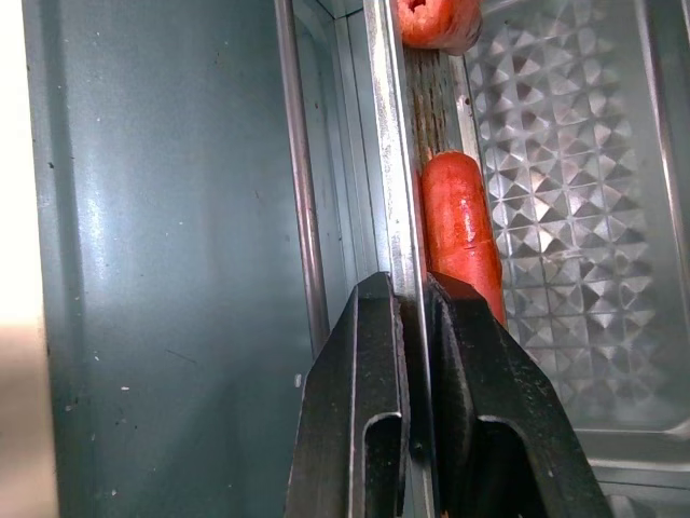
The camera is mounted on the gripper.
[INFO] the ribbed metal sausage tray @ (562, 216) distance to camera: 226 mm.
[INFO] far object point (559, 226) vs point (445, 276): Point (559, 226).
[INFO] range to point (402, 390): 61 mm.
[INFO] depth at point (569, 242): 224 mm.
